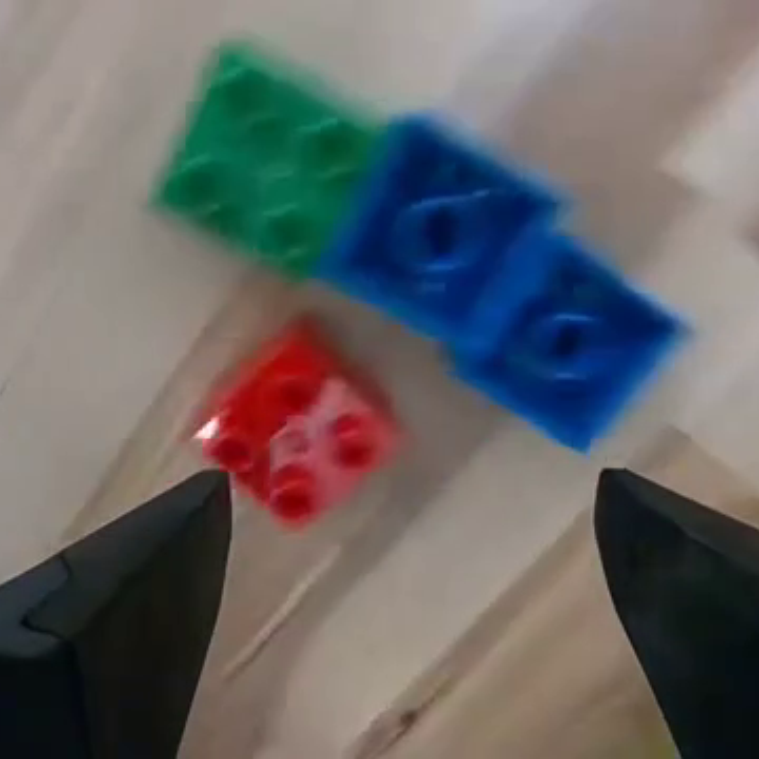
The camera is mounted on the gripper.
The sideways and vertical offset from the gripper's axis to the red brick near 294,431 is 2.3 cm to the left and 0.1 cm up.
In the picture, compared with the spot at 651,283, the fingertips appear lower.
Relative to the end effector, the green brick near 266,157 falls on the left.
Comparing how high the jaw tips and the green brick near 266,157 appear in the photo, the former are lower.
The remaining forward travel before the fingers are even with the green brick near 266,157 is 2.5 cm.
